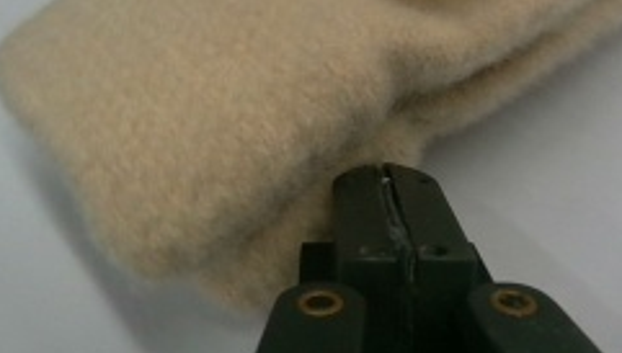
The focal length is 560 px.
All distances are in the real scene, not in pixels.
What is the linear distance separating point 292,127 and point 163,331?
0.181 ft

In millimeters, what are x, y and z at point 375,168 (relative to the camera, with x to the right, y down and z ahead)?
(12, -1, 101)

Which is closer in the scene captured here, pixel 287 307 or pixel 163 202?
pixel 287 307

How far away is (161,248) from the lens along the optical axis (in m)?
0.087

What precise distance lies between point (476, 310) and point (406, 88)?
4.7 cm

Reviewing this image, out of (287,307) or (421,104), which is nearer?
(287,307)

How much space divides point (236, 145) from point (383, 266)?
0.033 meters

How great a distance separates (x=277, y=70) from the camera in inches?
3.89

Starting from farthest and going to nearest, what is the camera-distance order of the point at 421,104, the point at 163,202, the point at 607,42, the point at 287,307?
1. the point at 607,42
2. the point at 421,104
3. the point at 163,202
4. the point at 287,307

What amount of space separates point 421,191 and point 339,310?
31 millimetres

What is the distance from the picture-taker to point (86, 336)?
0.120 metres

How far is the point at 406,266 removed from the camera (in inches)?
2.90

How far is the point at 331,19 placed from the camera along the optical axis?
10.1 centimetres

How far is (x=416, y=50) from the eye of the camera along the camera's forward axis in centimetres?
9.8

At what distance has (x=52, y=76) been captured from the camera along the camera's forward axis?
0.338 ft

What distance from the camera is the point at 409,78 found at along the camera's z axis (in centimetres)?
10.0

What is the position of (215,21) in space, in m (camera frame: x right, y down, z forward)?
(-0.020, -0.033, 0.122)

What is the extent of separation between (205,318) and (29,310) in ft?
0.151

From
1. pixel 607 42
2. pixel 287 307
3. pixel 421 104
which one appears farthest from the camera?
pixel 607 42

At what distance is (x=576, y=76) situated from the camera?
0.435 ft

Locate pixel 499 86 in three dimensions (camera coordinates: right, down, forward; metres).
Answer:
(0.041, -0.020, 0.121)

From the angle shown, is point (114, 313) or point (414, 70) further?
point (114, 313)

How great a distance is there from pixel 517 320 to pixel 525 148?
71mm
